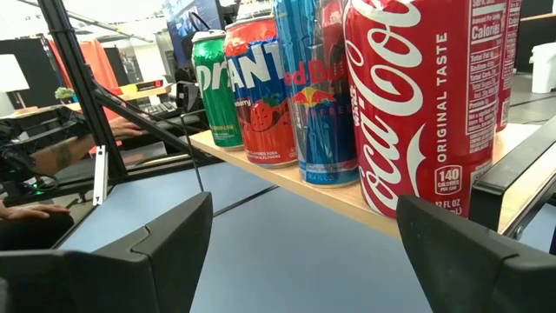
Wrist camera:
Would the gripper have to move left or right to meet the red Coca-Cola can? Right
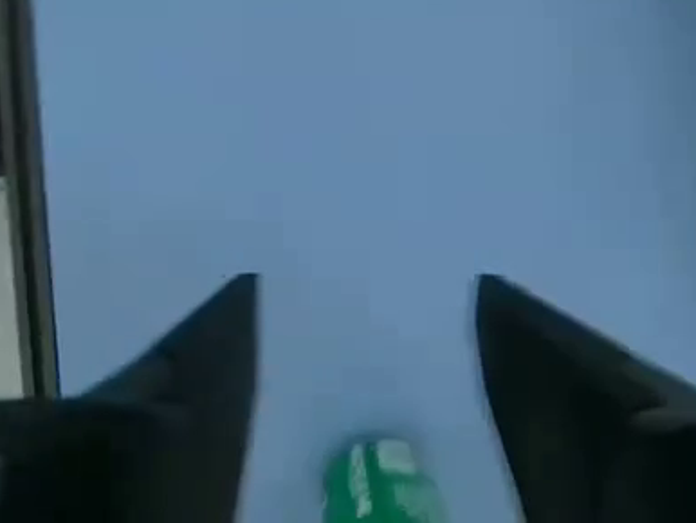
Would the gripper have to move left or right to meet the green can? Right
